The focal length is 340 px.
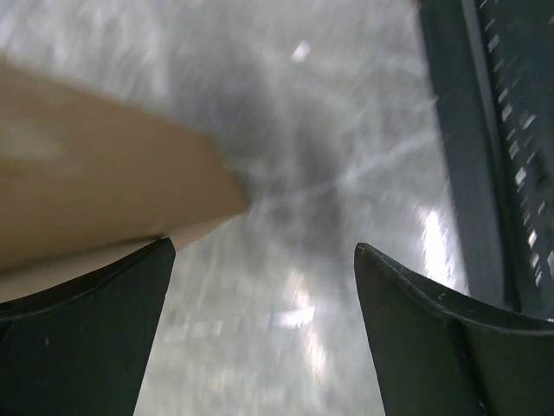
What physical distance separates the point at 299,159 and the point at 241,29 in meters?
0.10

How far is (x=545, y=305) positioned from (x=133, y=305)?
0.23 m

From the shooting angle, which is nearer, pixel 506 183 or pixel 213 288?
pixel 506 183

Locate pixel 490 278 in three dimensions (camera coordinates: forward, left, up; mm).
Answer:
(210, -134, -43)

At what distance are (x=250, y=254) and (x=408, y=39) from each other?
17.1 centimetres

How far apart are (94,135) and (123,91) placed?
12.9 cm

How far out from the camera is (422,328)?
0.267ft

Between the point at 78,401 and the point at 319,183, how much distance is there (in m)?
0.17

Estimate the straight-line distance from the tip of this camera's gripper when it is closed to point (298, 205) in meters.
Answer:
0.08

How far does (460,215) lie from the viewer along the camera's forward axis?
0.21 m

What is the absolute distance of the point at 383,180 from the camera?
0.712ft

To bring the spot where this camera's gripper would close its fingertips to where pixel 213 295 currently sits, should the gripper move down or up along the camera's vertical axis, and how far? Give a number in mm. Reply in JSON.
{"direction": "down", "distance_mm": 44}

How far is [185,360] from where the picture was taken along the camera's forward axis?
252mm

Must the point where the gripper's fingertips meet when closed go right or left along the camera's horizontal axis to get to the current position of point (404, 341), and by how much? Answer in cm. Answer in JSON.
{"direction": "right", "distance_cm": 4.1}

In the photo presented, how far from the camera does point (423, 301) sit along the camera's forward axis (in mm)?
84

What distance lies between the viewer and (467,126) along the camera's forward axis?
0.21 meters

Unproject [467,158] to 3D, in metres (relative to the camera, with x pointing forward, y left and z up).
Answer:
(0.208, -0.118, 0.032)

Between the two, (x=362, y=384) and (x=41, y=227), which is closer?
(x=41, y=227)

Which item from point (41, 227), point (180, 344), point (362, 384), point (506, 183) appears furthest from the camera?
point (180, 344)

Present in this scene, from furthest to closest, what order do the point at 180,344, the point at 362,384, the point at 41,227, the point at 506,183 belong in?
the point at 180,344 → the point at 362,384 → the point at 506,183 → the point at 41,227

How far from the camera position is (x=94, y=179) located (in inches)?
4.90

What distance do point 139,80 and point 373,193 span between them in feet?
0.60

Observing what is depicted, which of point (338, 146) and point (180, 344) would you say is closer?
point (338, 146)

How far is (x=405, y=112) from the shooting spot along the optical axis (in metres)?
0.21

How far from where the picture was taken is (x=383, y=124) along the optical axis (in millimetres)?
214

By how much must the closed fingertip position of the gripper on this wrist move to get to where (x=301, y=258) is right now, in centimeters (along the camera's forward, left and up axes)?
(8.1, -2.3, -1.5)

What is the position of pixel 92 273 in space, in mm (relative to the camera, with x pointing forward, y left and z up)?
(103, 56, -19)
